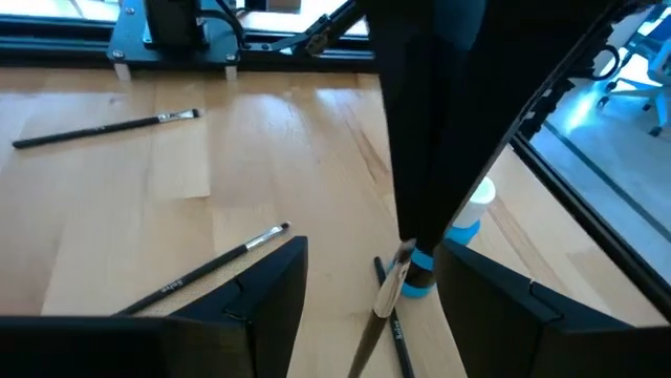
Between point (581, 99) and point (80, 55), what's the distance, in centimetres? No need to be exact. Just about 317 cm.
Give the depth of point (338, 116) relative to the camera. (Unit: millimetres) It's roughly 371 mm from the lens.
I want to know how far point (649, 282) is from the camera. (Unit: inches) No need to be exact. 11 in from the camera.
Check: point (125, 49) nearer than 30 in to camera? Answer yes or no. Yes.
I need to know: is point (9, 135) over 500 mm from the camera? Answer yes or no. No.
